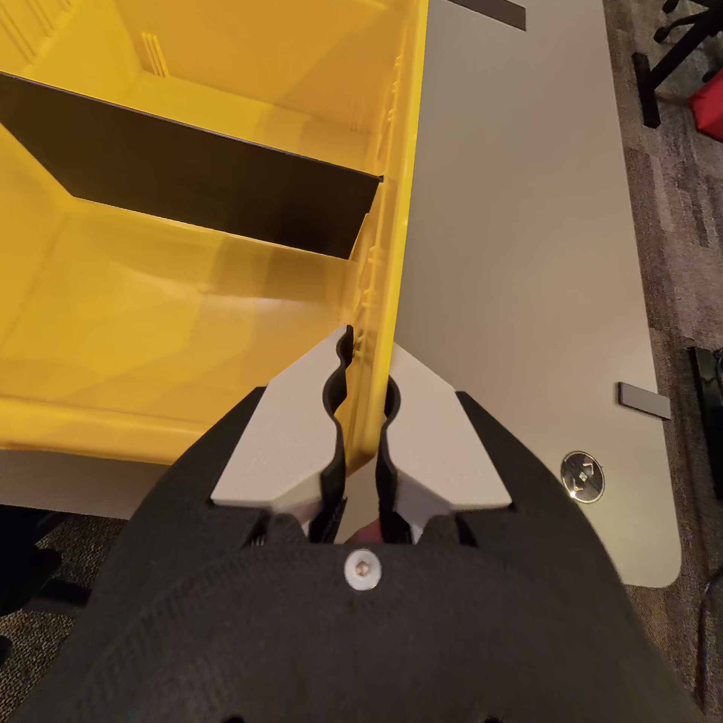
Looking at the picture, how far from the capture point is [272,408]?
3.44 inches

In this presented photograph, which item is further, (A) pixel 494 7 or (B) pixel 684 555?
(B) pixel 684 555

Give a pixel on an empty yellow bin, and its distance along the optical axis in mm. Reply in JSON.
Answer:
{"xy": [406, 156], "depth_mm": 130}

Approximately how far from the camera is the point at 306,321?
205mm

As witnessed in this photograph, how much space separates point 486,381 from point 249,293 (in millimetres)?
178

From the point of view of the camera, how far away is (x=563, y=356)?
241mm

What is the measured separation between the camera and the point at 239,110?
9.46 inches

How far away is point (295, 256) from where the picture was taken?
0.215m

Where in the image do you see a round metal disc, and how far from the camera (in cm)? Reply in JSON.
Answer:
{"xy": [582, 476], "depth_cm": 21.5}

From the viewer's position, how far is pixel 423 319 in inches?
8.97

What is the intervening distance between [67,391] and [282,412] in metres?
0.162

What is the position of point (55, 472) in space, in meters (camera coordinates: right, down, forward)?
(-0.162, 0.059, 0.161)

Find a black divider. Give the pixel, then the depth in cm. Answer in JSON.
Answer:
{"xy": [196, 188], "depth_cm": 17.2}

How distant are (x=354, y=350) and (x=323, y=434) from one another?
63 mm

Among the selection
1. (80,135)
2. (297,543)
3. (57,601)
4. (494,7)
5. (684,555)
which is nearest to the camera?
(297,543)

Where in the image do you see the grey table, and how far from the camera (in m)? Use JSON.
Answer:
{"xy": [508, 235], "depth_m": 0.267}

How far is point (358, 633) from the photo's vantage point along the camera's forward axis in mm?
43

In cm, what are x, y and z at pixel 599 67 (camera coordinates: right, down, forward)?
(29.1, -35.8, 37.0)

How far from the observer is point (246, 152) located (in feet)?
0.484

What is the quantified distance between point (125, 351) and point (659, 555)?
1.222ft

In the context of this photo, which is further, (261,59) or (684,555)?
(684,555)
